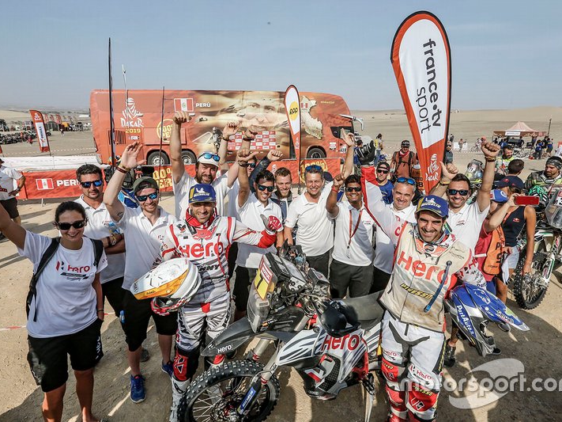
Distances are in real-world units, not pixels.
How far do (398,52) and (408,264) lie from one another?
272 cm

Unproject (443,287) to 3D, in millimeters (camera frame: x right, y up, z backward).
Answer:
(1301, -616, -2507)

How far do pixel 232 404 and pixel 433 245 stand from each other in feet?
7.37

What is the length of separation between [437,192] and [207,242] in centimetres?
294

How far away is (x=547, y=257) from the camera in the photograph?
205 inches

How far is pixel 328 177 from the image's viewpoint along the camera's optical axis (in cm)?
745

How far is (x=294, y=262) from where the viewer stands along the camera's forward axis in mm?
2652

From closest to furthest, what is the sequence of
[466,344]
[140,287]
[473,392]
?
[140,287] < [473,392] < [466,344]

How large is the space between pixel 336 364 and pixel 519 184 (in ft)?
14.0

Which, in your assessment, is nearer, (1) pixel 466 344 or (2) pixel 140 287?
(2) pixel 140 287

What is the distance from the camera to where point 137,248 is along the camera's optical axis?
3071mm

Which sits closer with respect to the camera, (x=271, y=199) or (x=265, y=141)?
(x=271, y=199)

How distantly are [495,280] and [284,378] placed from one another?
3431 millimetres

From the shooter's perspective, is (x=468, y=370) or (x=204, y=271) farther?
(x=468, y=370)

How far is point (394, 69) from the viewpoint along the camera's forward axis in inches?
154

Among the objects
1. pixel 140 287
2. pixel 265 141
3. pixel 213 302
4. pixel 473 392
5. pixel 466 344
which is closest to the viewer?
pixel 140 287

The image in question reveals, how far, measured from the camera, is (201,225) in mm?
2874

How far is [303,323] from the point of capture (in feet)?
8.54

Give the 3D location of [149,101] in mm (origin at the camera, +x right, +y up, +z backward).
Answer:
(-6228, 5167, -14382)

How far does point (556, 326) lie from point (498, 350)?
2.45 metres

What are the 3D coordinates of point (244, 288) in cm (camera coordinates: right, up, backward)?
(-49, -104, -411)

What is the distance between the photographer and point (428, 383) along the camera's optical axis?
2.60 metres

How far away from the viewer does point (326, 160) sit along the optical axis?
1548cm
